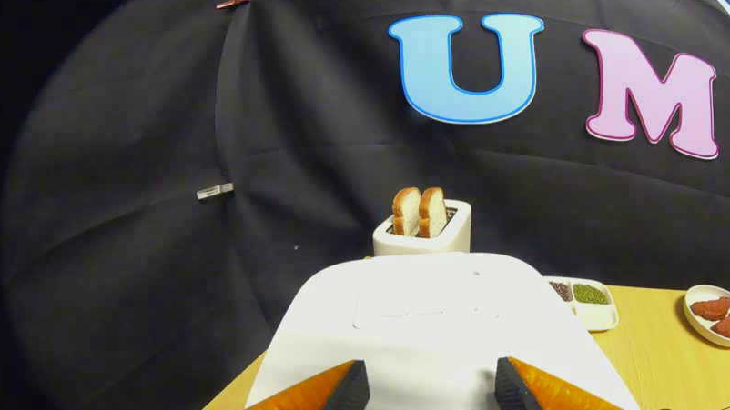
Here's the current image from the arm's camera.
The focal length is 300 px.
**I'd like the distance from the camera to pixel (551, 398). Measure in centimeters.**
7.6

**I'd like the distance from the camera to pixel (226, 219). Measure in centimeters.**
79.0

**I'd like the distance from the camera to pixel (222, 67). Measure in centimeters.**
70.9

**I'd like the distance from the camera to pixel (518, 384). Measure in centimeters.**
9.6

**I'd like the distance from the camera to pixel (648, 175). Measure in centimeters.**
36.7

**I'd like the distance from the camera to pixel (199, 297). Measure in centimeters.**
69.1

